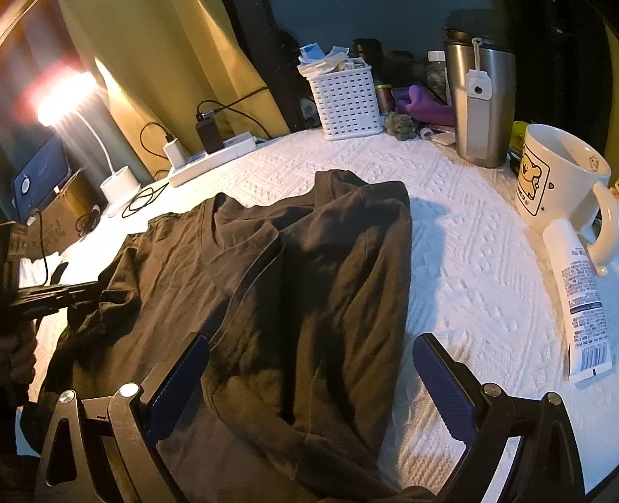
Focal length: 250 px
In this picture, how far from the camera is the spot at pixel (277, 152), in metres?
The spot at pixel (277, 152) is at a depth of 0.412 m.
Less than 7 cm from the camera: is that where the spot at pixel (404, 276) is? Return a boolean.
false
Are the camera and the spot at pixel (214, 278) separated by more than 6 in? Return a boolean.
true
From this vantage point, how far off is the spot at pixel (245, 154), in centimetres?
The distance from the camera to the spot at pixel (245, 154) is 45.3 cm.
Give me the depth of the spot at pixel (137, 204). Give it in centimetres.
From where the picture was taken, the spot at pixel (137, 204) is about 45.3 cm away.
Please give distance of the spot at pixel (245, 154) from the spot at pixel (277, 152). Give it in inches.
The direct distance between the spot at pixel (245, 154) and the spot at pixel (277, 152) works out to 3.2 in.
